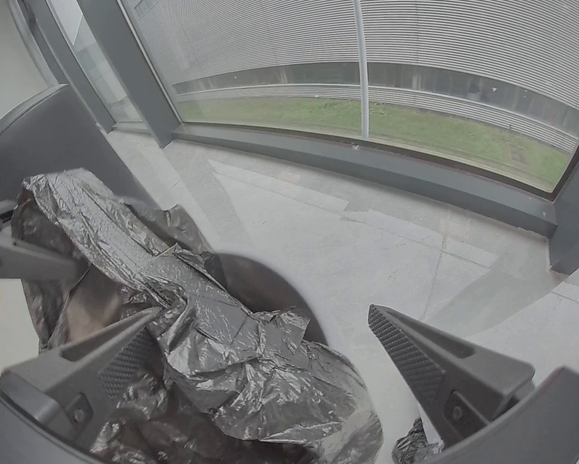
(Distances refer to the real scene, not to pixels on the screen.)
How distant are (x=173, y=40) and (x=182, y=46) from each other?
0.187 ft

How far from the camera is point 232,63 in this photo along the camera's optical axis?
51.8 cm

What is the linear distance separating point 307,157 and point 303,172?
0.140ft

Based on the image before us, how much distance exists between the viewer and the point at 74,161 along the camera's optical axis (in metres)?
0.219

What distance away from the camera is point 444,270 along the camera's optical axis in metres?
0.359

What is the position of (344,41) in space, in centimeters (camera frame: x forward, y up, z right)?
(34.5, 39.5, 12.9)

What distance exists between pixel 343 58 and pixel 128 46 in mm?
899

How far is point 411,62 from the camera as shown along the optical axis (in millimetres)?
316

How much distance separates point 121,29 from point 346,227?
1.133m

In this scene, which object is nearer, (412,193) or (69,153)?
(69,153)

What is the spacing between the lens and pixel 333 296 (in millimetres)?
382

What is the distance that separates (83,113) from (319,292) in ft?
1.758

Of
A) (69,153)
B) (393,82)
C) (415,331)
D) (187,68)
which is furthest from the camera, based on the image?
(187,68)

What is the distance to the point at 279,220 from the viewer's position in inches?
19.89

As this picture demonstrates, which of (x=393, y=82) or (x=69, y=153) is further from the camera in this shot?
(x=393, y=82)

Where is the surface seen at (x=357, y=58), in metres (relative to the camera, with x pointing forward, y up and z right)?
(0.365, 0.363, 0.158)

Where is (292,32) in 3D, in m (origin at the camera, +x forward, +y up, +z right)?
(0.373, 0.457, 0.020)

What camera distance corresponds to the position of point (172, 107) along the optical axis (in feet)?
2.769

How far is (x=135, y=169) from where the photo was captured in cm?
87.1

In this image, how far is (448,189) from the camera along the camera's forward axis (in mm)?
403

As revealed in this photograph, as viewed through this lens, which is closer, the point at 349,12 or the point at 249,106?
the point at 349,12

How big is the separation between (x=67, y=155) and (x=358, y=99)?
59.3 cm

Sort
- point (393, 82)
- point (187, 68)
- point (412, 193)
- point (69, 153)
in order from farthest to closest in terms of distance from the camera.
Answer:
point (187, 68) → point (412, 193) → point (393, 82) → point (69, 153)
